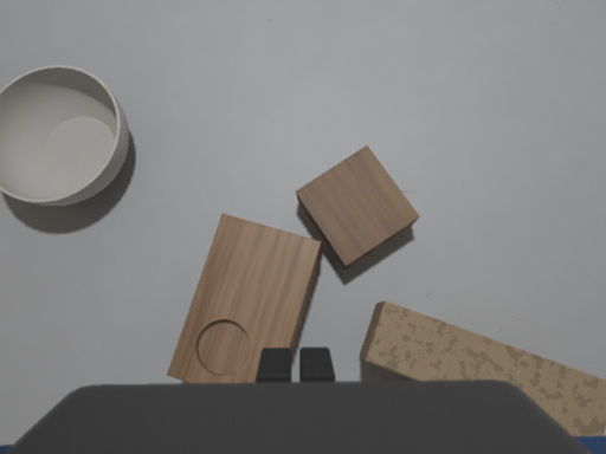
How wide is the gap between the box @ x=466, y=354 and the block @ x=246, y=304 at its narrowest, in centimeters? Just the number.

3.5

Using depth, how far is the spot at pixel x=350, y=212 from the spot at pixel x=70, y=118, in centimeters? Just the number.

18.6

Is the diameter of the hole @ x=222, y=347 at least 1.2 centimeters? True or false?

True

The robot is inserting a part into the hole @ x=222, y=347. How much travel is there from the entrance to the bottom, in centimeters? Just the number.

0.4

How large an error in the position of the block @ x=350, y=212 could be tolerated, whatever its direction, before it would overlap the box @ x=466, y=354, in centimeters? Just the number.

2.5

